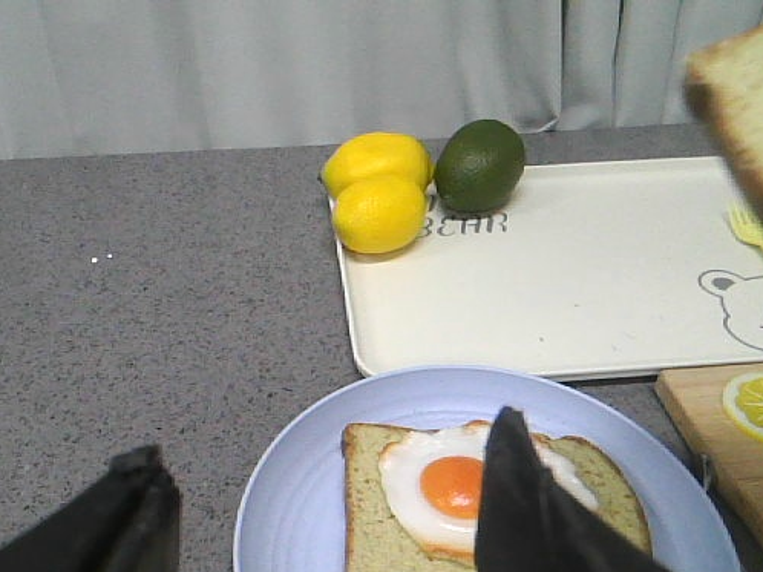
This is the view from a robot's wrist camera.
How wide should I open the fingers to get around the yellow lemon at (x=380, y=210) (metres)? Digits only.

0.068

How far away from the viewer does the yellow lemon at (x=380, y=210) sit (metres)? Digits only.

0.541

